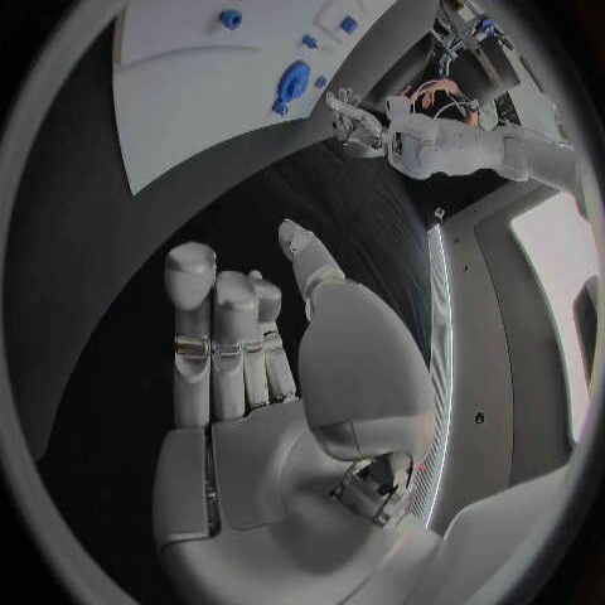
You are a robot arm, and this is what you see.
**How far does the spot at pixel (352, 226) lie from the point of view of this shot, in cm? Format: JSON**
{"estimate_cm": 106}

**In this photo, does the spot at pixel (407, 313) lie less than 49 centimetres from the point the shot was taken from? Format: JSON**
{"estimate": false}

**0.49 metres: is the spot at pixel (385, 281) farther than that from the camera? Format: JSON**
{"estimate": true}

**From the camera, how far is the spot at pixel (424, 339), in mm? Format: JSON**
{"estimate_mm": 1315}

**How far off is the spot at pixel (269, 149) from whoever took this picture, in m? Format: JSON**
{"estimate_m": 0.33}

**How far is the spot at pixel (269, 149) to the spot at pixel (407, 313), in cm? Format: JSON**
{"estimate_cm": 137}

